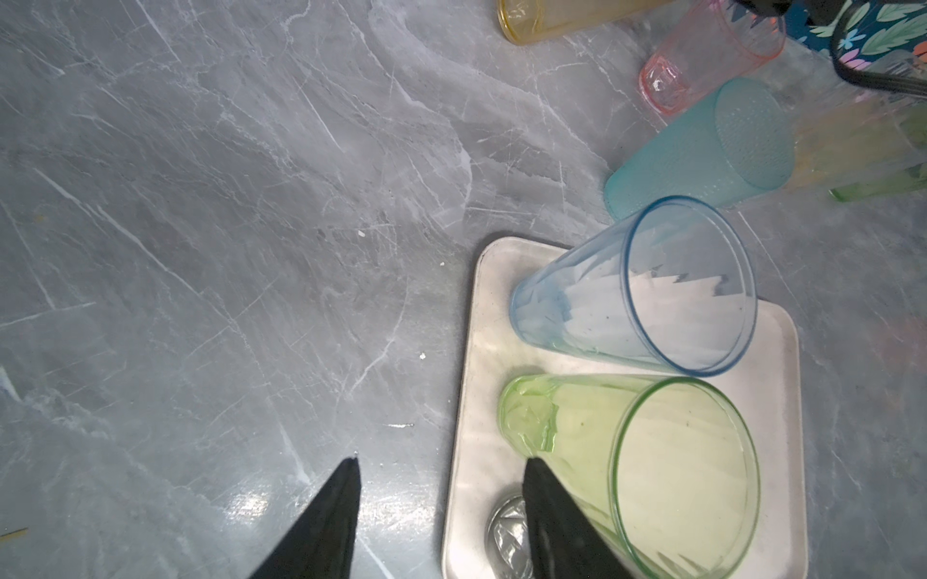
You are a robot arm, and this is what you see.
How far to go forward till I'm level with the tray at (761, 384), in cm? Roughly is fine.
21

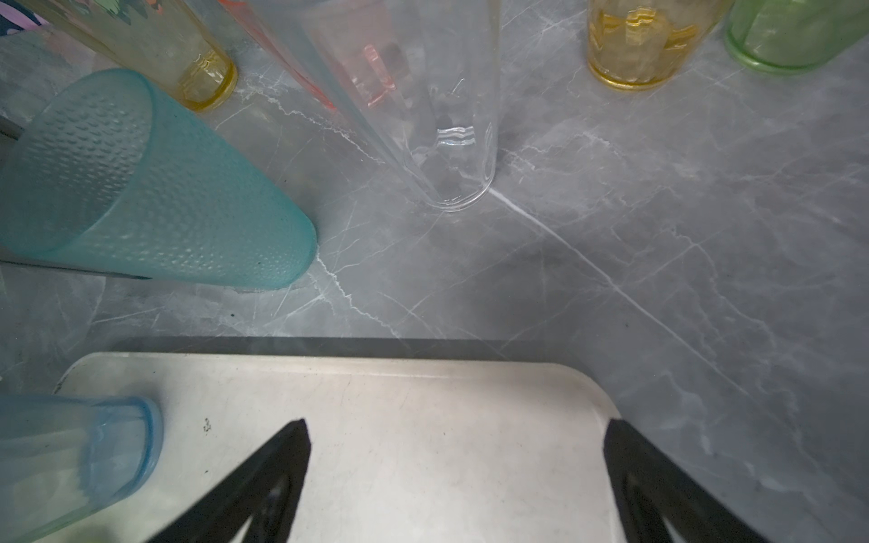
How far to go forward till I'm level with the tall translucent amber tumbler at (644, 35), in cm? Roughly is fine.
14

